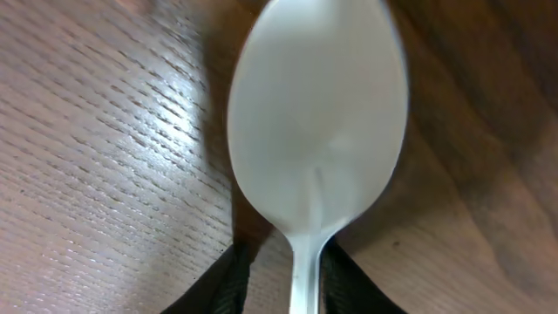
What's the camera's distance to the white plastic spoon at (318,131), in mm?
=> 69 mm
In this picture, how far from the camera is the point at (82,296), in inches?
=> 4.3 in
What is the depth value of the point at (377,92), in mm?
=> 65 mm
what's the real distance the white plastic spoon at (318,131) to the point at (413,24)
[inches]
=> 1.2 in
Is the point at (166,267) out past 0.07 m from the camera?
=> Yes
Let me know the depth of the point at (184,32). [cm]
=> 6.1 cm
